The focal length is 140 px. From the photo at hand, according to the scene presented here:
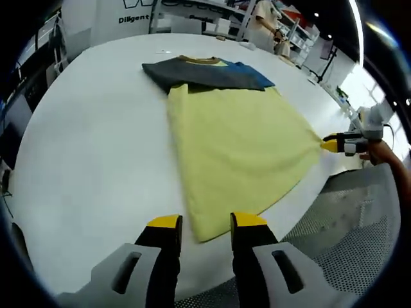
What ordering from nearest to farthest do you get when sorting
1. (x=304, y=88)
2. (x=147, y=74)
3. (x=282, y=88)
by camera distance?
(x=147, y=74) < (x=282, y=88) < (x=304, y=88)

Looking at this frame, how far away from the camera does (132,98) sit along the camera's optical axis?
20.0 cm

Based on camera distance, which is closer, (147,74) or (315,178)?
(315,178)

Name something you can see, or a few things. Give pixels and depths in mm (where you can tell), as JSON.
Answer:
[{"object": "white table", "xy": [89, 161]}, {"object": "garment", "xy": [237, 138], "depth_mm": 198}]

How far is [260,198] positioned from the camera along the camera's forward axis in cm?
15.3

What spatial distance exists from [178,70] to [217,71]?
102 mm

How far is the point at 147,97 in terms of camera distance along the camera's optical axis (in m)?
0.208

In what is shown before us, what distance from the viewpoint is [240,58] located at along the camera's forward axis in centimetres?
49.3

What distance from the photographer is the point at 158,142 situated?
16.4cm

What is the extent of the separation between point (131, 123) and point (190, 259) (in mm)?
185

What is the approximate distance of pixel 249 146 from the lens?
0.196 m

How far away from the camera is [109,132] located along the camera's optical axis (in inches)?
6.06

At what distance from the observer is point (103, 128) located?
0.507ft

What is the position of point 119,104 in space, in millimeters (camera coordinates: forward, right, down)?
(186, -152, -85)

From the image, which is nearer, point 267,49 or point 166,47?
point 166,47

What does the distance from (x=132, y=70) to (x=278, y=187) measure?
1.319 feet

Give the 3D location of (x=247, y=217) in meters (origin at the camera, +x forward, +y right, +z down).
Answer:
(0.094, 0.030, 0.050)

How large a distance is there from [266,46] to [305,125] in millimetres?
1460
